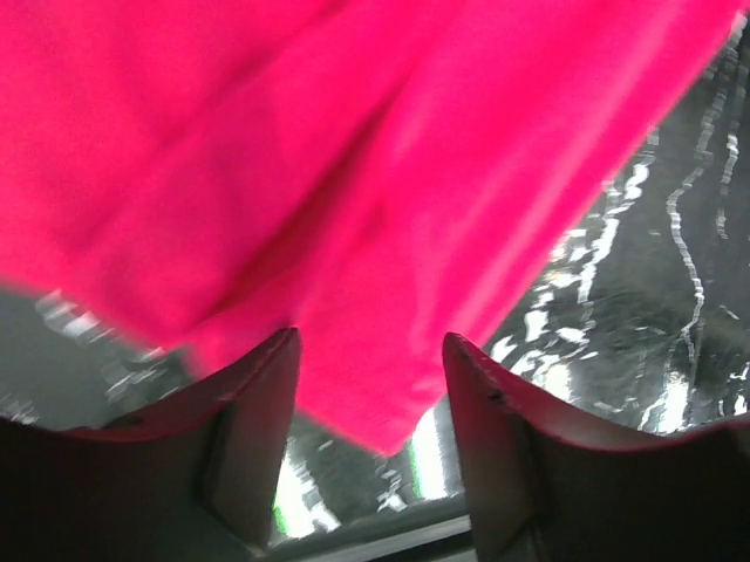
Question: Is the gap between the fingertips and the pink cloth at (360, 172) smaller than 3 cm? (yes/no)
Answer: no

